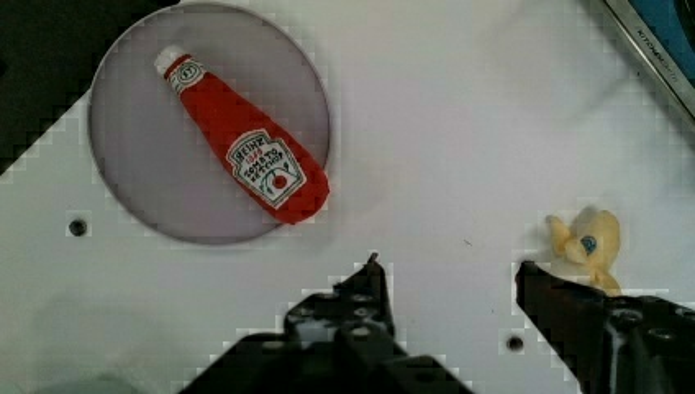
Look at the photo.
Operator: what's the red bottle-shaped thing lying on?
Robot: a round greyish plate
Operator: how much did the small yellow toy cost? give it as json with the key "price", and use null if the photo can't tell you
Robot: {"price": null}
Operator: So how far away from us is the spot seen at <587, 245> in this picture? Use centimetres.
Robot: 53cm
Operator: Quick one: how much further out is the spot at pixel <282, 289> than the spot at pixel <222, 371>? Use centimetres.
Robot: 42cm
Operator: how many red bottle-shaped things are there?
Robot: there's just one.
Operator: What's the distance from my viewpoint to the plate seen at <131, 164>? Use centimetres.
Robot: 50cm
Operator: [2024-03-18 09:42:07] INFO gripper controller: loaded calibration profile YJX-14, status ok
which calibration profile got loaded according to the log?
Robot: profile YJX-14
